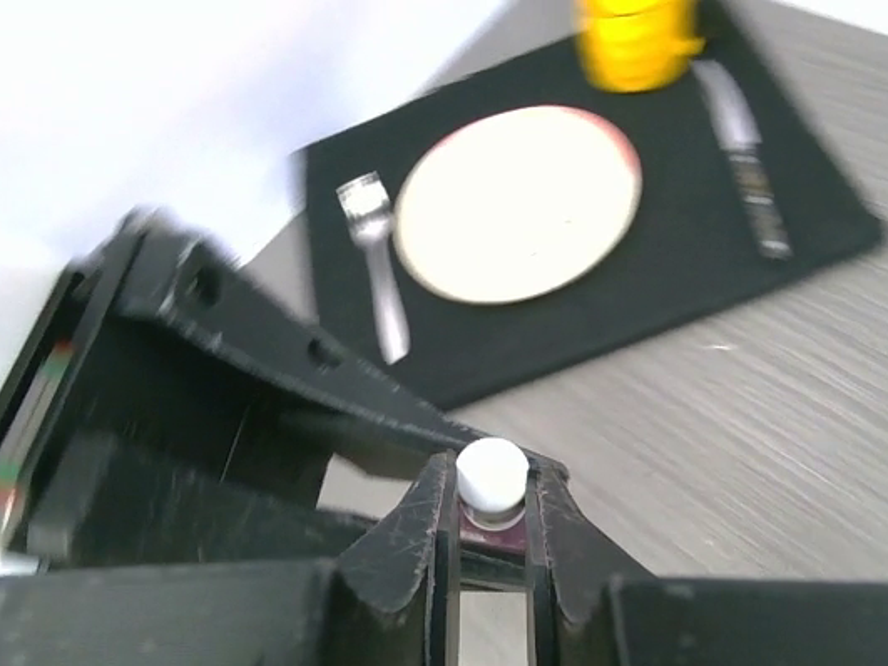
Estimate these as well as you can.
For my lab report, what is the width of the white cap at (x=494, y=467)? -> Around 0.014 m.
